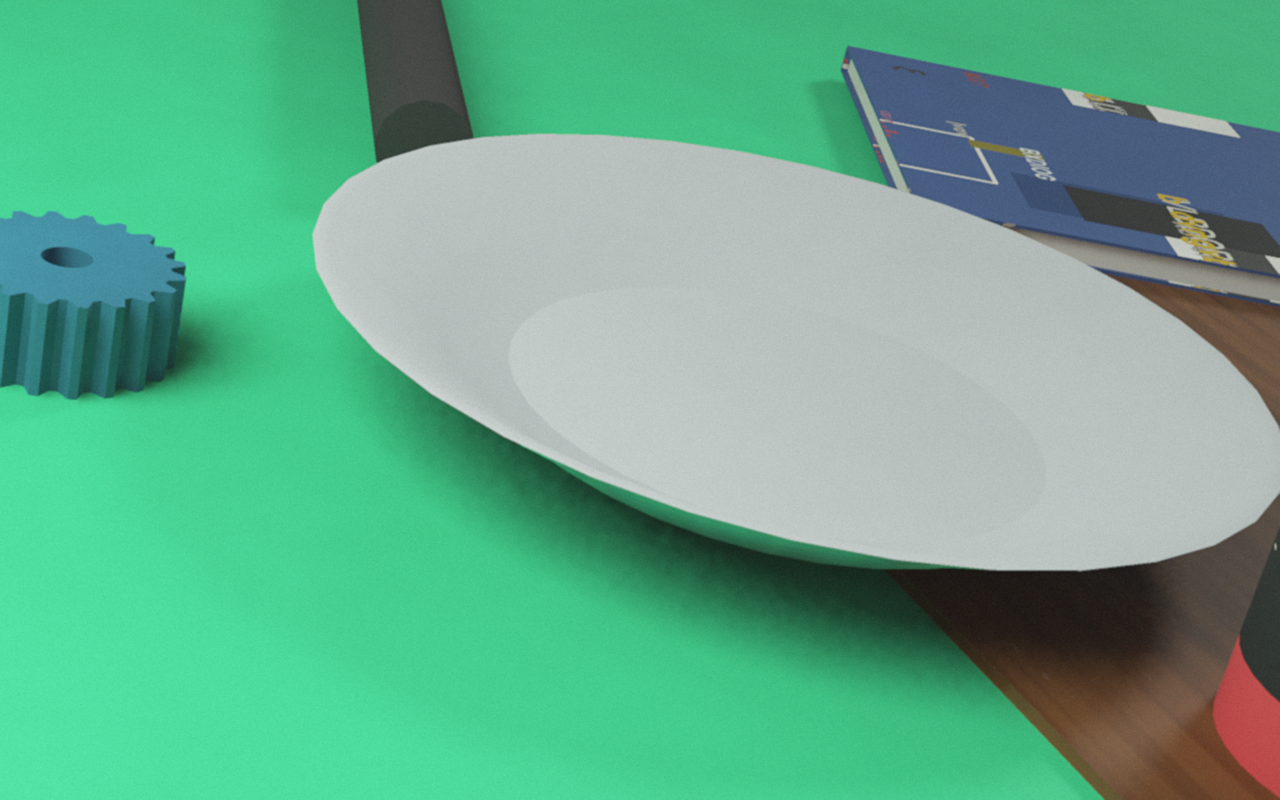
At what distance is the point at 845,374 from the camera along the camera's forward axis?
49.8cm

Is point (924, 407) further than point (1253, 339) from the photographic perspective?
No

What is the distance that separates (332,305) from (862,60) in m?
0.29

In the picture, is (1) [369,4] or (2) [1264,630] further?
(1) [369,4]

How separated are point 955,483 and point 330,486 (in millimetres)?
130

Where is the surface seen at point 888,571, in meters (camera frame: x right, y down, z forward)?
(0.048, 0.033, 0.431)

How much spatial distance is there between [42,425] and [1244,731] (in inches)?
8.77

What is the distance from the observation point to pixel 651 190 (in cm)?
54.2

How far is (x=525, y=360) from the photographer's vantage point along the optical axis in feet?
1.54

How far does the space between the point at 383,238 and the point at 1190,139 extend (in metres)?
0.35

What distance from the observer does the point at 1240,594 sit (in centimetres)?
45.0

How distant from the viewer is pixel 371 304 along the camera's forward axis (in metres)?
0.44

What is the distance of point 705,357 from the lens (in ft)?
1.61

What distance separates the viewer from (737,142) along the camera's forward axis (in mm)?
659

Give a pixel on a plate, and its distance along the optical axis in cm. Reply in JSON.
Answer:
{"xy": [797, 355], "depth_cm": 50.3}

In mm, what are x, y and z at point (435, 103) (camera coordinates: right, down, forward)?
(-50, -73, 551)

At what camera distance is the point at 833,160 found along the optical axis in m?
0.66

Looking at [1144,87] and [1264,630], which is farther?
[1144,87]
